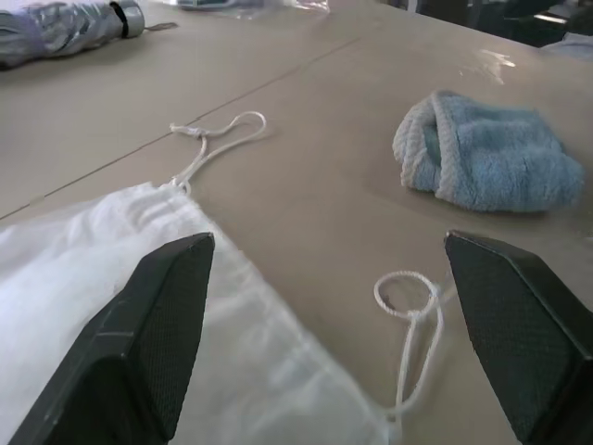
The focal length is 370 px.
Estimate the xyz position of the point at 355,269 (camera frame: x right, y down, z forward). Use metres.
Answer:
(0.032, 0.025, 0.195)

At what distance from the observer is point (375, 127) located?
0.31 metres

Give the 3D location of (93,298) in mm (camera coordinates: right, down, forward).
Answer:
(-94, 35, 167)

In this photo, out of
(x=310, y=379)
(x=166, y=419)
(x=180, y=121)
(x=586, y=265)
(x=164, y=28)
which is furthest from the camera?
(x=164, y=28)

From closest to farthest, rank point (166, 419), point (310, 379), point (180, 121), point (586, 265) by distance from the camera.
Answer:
point (166, 419)
point (310, 379)
point (586, 265)
point (180, 121)

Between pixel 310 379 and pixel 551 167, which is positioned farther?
pixel 551 167

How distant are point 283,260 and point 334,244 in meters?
0.03

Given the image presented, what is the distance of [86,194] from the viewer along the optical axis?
0.22 m

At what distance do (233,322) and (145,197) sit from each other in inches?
4.09

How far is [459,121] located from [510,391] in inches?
8.61

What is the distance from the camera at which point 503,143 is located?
24.3cm

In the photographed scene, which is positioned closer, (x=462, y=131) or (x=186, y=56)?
(x=462, y=131)

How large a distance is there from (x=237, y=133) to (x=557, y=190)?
0.745 ft

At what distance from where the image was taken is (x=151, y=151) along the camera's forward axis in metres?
0.26

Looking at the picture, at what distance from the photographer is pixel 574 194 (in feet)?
0.78

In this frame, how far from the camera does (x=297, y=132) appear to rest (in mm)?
293

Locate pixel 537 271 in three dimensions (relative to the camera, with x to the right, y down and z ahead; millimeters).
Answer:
(48, 10, 71)

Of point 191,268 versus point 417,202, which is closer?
point 191,268

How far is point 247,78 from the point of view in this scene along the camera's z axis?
0.36m

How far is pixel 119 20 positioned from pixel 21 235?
1.027 ft

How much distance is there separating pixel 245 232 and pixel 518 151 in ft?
0.61

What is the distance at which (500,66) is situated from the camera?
453 mm

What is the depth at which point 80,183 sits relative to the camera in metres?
0.23
